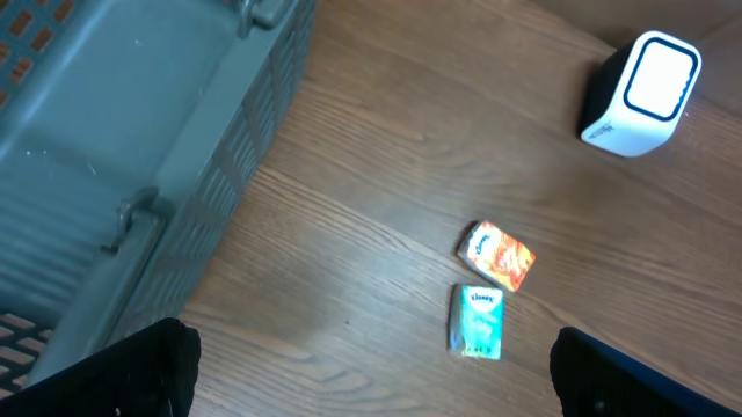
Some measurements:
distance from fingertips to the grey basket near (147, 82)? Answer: 41.6 cm
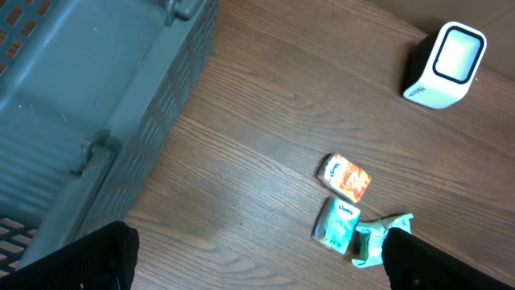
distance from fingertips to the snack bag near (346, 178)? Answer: 35.7 cm
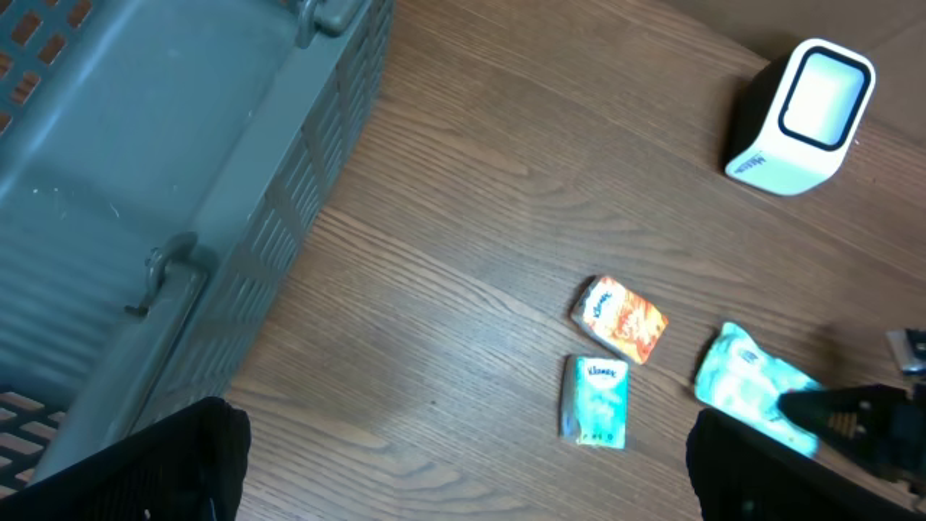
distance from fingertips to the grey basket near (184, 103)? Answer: 41.6 cm
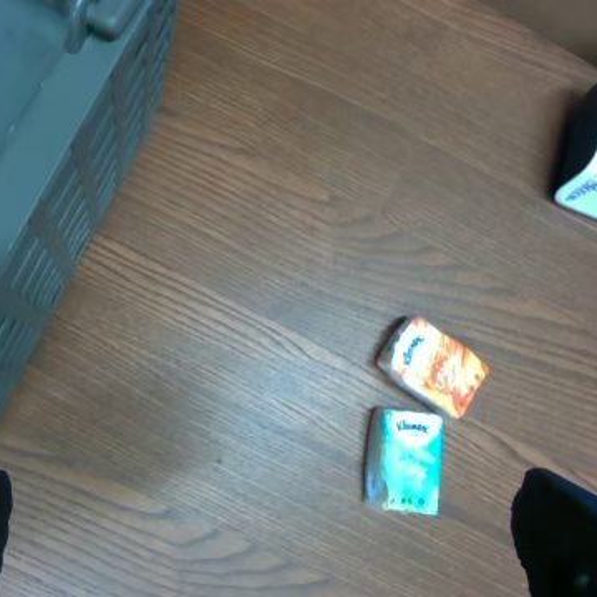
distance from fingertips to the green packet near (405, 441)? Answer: 33.8 cm
